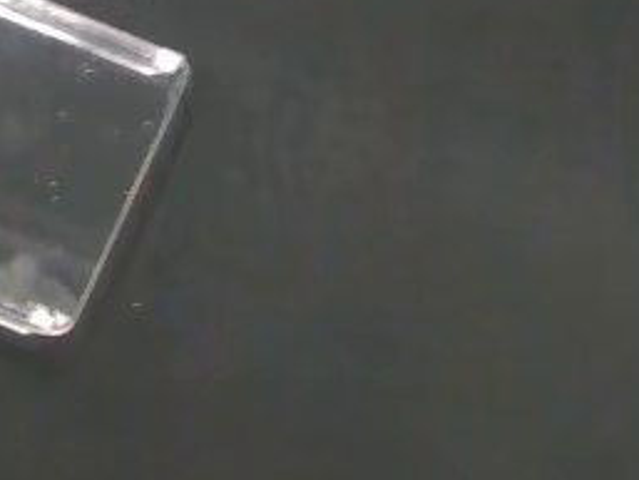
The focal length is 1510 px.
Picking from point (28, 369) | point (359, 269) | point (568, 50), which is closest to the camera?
point (28, 369)

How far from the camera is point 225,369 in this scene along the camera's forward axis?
42.1 centimetres

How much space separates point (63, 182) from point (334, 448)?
107 mm

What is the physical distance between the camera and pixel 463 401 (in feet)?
1.412

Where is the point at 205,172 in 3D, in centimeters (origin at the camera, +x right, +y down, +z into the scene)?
(-3.3, -2.0, 44.2)

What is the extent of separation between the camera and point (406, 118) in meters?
0.461

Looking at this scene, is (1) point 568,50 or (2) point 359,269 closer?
(2) point 359,269

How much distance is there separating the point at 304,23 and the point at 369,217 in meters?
0.067

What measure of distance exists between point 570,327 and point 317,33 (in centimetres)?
11.7

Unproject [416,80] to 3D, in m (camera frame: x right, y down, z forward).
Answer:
(0.030, -0.049, 0.467)

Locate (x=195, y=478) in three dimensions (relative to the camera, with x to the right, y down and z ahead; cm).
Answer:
(-3.3, 6.4, 40.8)

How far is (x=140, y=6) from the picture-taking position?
460 millimetres

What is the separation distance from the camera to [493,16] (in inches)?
18.93

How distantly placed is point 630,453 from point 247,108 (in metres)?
0.148

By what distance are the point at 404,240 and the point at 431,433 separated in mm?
58

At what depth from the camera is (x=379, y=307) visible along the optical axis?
436mm

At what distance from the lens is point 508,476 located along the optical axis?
0.425 meters

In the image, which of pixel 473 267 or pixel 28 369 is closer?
pixel 28 369

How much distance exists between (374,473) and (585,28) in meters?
0.163

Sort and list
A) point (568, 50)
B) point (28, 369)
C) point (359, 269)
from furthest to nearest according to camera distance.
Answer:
point (568, 50)
point (359, 269)
point (28, 369)

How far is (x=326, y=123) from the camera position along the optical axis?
1.495 ft

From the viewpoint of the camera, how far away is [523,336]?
441mm
